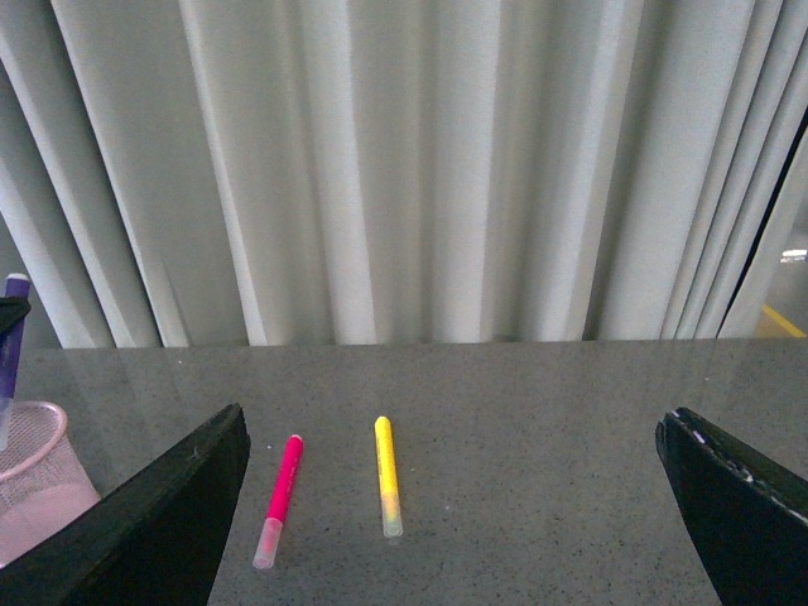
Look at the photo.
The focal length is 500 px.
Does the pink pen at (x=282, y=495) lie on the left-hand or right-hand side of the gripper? Left.
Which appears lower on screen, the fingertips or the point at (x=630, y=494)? The point at (x=630, y=494).
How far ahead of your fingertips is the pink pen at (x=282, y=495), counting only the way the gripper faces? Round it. 9 inches.
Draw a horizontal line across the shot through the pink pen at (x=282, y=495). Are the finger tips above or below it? Above.
